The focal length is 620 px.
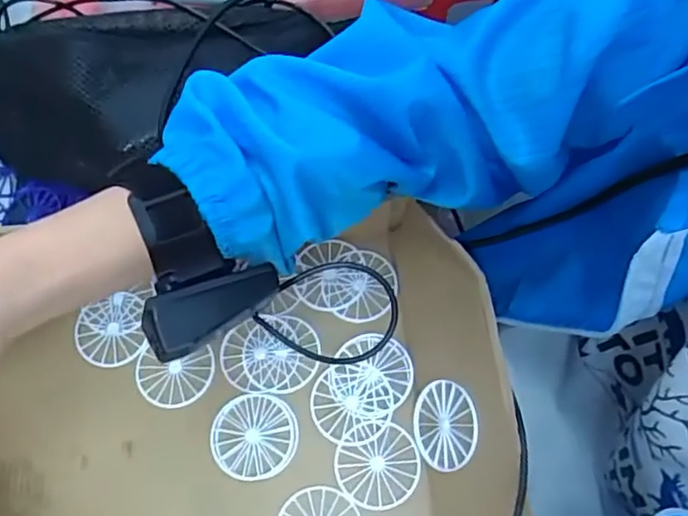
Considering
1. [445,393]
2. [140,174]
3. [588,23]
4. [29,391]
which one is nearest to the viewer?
[588,23]

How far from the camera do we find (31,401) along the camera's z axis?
0.396m

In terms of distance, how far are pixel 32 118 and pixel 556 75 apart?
1.136 ft

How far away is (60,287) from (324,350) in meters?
0.171

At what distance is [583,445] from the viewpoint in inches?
17.32

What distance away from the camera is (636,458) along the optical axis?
0.314 metres

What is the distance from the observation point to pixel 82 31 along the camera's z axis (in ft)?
1.402

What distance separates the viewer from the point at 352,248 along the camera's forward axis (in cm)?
42.2

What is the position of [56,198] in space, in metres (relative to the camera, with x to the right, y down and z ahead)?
(-0.211, -0.044, 0.454)

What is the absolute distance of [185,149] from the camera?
0.304 m

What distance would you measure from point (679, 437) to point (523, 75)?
0.597 feet

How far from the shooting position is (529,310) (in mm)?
420

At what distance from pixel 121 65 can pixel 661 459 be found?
412mm

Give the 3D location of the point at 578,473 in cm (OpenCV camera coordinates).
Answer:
(16.7, 15.3, 44.0)

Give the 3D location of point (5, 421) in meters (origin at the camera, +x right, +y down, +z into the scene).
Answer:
(-0.214, 0.103, 0.391)

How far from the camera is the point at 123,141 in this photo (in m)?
0.420

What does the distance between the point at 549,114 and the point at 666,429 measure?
15.5 cm

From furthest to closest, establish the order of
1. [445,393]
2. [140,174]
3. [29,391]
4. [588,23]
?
[29,391] → [445,393] → [140,174] → [588,23]

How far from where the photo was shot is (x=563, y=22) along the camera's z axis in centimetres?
28.5

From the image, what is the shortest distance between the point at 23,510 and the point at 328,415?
0.633ft

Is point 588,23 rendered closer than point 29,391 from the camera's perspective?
Yes

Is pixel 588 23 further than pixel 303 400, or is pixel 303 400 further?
pixel 303 400
